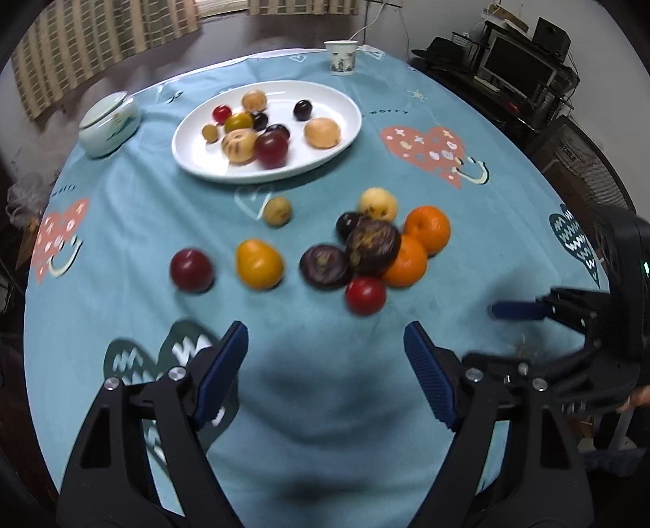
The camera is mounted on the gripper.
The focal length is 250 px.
the surface at (176, 320)/the surface at (361, 52) closer to camera	the surface at (176, 320)
range to the surface at (282, 336)	19 centimeters
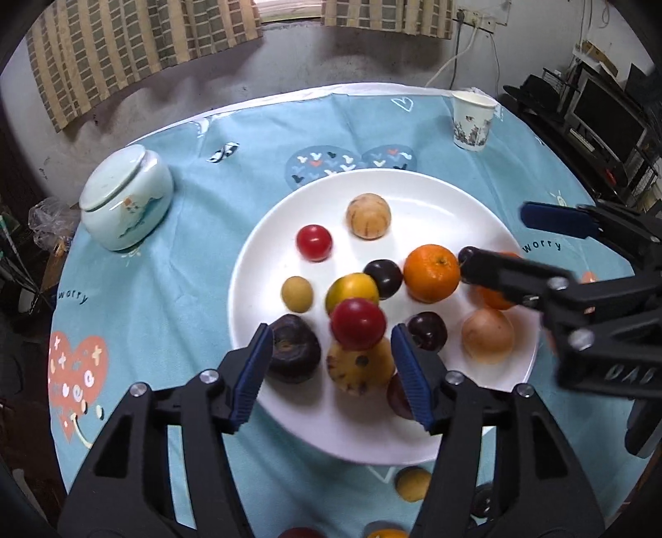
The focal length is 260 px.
the surface at (119, 341)/the surface at (357, 305) closer to camera	the surface at (357, 305)
range to the surface at (328, 228)	23 centimeters
